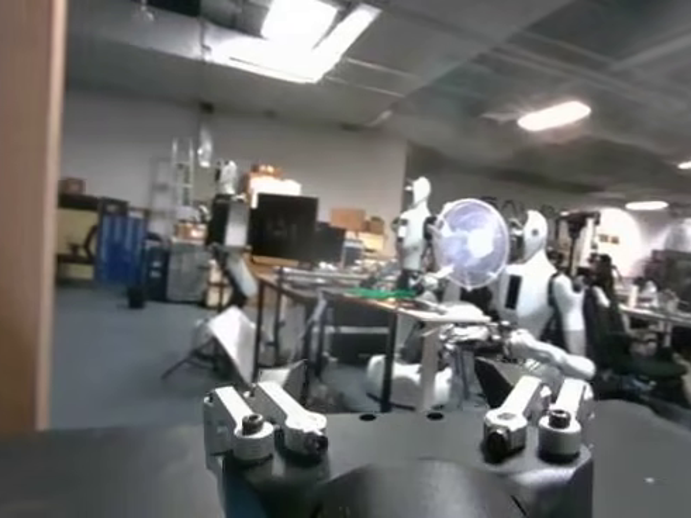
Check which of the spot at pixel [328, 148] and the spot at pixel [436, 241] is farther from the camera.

the spot at pixel [328, 148]

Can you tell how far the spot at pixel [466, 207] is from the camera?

1.80 m

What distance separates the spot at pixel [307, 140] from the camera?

7.80 m

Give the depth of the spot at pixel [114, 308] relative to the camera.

5.38 m

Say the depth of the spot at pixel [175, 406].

2.74 m

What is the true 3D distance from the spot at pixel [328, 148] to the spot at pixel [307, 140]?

0.38 m

